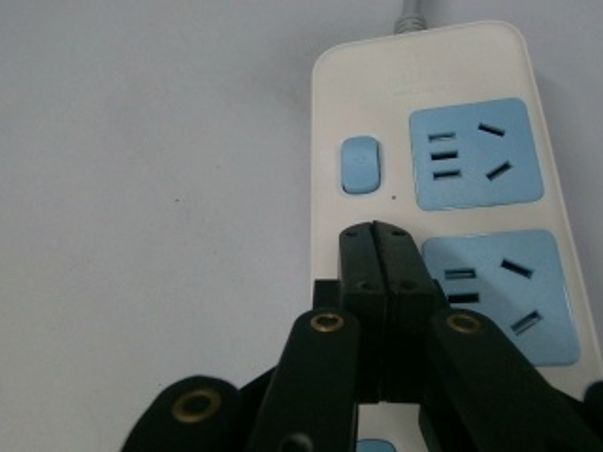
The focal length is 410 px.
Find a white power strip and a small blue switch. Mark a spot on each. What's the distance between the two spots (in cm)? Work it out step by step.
White power strip: pixel (434, 159), depth ≈ 12.0 cm
Small blue switch: pixel (360, 145), depth ≈ 12.4 cm
Gap in the image plane ≈ 2.2 cm
Depth gap = 12.4 - 12.0 = 0.4 cm
Distance = √(gap in the image plane² + depth gap²) = √(2.2² + 0.4²) = 2.2 cm
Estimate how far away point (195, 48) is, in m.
0.197
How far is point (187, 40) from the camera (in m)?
0.200
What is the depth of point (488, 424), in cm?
4.9
